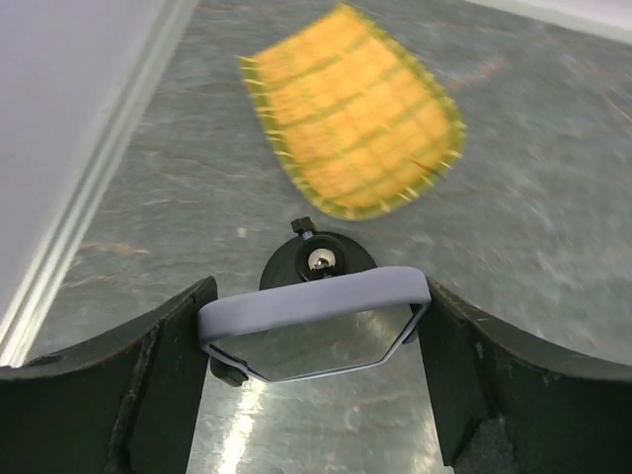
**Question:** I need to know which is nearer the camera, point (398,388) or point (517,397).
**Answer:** Point (517,397).

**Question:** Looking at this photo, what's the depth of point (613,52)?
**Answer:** ~40.8 cm.

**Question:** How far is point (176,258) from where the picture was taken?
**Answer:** ~37.0 cm.

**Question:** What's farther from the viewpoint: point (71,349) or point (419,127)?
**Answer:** Point (419,127).

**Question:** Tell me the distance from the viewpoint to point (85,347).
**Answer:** ~8.4 cm.

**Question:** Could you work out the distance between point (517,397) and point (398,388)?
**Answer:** ~29.0 cm.

